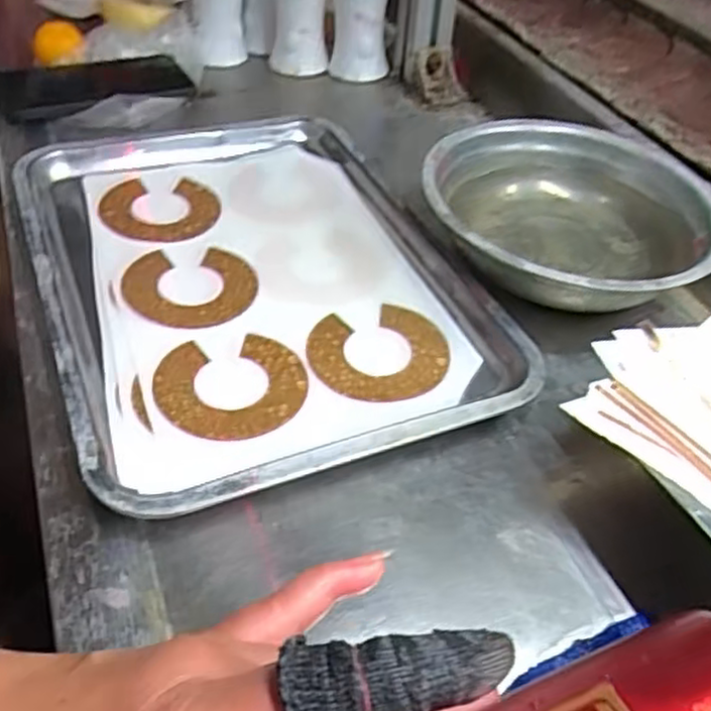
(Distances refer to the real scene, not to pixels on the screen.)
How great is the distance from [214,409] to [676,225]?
340 mm

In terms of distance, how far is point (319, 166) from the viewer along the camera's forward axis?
22.88 inches

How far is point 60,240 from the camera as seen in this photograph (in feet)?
1.607

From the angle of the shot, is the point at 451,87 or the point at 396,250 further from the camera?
the point at 451,87

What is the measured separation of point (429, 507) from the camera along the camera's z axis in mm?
367

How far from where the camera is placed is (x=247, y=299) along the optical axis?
46.8cm

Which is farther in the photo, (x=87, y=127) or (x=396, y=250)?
(x=87, y=127)

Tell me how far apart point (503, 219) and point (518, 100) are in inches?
7.49

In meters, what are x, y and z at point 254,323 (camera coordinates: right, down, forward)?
(-0.062, -0.020, 0.447)

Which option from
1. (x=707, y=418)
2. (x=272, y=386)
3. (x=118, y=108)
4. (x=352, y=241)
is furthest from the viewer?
(x=118, y=108)

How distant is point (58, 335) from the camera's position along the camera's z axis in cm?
40.2

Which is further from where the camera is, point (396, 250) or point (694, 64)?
point (694, 64)

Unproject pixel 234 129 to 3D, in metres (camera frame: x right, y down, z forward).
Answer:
(-0.100, -0.187, 0.597)

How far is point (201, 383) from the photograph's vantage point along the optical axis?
40.6 centimetres

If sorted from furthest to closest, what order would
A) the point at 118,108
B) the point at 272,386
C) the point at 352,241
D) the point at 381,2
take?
the point at 381,2
the point at 118,108
the point at 352,241
the point at 272,386

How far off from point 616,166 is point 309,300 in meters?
0.265

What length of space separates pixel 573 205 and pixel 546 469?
0.797 feet

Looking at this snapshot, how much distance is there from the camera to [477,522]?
0.362 m

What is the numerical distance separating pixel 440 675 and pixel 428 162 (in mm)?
389

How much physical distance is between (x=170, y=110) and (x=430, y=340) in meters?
0.347

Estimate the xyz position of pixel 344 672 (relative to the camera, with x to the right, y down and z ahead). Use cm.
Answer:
(-0.3, 7.6, 17.5)

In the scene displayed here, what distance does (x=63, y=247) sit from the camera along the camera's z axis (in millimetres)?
483

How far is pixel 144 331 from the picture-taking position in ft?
1.423
